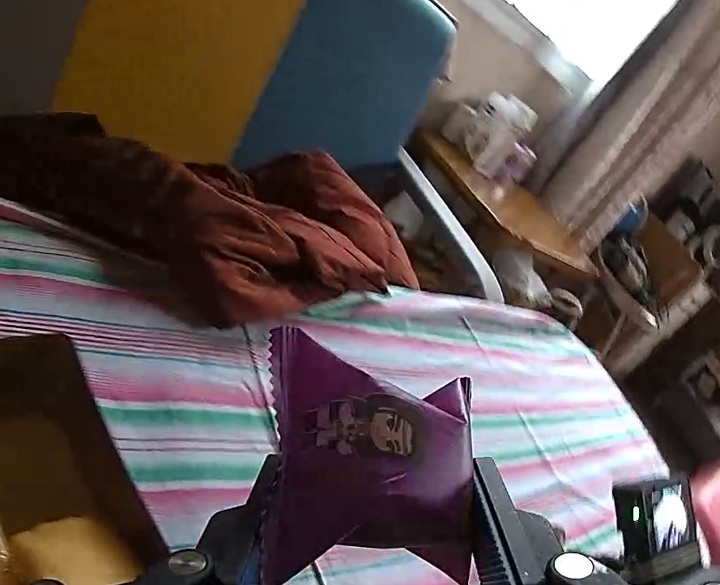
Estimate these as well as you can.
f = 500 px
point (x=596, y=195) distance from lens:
1.616 m.
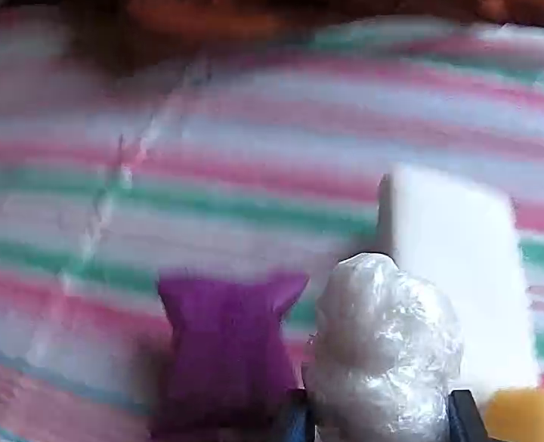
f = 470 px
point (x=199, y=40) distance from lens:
0.271 m.
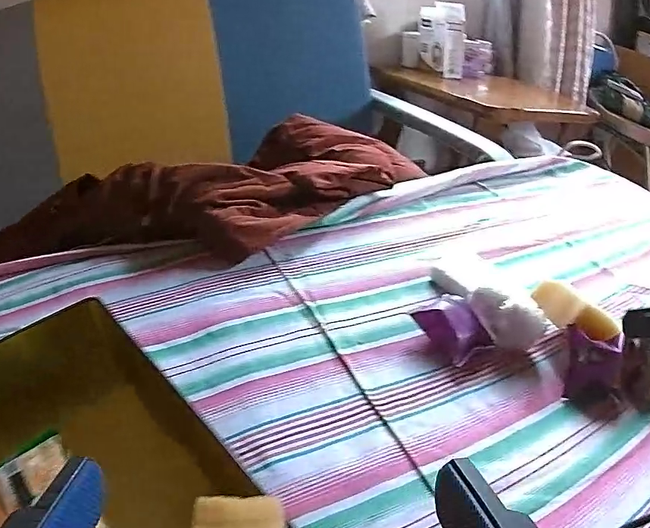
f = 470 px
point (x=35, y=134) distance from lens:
0.809 m.
